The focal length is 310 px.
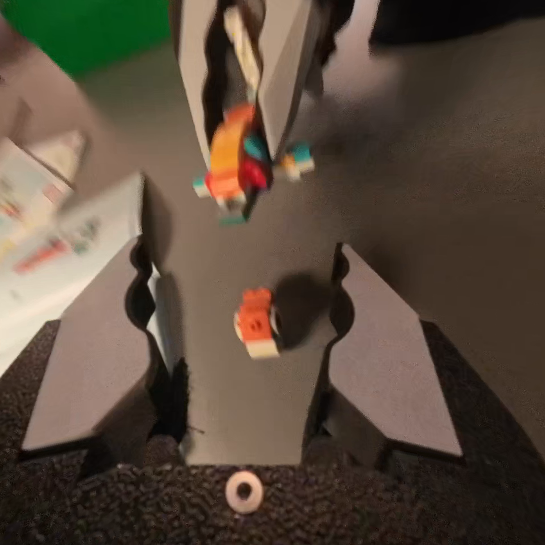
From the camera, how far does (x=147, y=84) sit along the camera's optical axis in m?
0.348

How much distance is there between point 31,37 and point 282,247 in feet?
1.447

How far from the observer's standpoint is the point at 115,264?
0.107 metres

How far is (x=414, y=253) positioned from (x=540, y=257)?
5.3 cm

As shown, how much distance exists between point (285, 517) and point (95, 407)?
0.043 metres

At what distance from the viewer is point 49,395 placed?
0.207ft

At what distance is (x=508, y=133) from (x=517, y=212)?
0.173 feet

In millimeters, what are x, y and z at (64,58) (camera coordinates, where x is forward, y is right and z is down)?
(392, -278, -283)

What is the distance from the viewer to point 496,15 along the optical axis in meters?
0.226

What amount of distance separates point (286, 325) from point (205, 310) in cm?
5.8

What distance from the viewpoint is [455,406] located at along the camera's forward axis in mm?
71

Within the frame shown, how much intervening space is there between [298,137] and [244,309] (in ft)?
0.482

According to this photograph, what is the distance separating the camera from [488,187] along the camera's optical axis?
185 millimetres

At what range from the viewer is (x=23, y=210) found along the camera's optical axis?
326mm

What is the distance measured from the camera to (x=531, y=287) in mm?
160

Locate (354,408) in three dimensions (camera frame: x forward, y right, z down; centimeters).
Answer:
(6.8, 1.7, 2.9)

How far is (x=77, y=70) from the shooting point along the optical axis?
1.342ft

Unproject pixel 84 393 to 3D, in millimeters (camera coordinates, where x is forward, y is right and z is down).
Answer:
(64, -41, 26)
